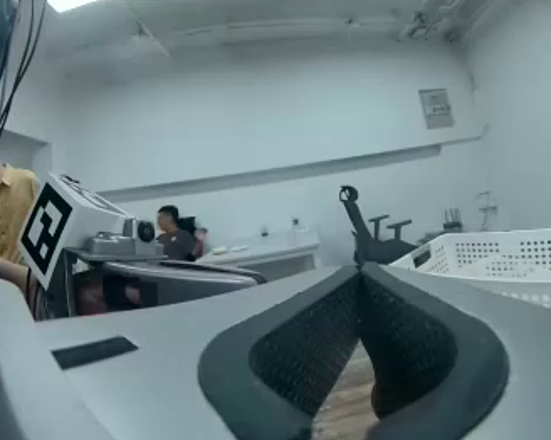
The basket seen at (501, 259) has a depth from the camera of 0.47 meters.
The scene depth at point (479, 195) is 2.67 meters.
From where the picture was taken, point (393, 15) is about 2.07 meters away.
The distance from the camera to point (343, 187) is 2.42 meters.
The depth of point (298, 121) is 2.80 meters.
Point (308, 15) is at a depth of 2.22 meters.
The real-world distance between the basket seen at (501, 259) and point (343, 187) is approximately 2.01 meters.
